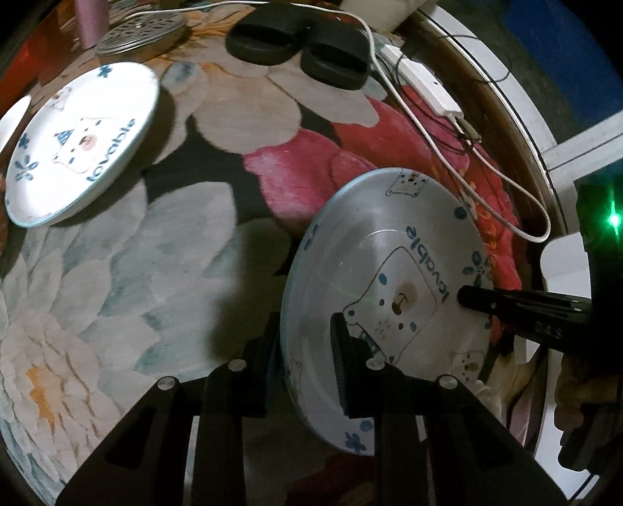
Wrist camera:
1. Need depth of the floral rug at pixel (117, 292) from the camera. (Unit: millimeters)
132
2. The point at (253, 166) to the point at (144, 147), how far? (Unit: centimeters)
10.5
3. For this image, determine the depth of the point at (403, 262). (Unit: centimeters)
15.5
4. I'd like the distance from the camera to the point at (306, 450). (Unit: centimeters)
14.8
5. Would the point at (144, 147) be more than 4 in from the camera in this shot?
yes
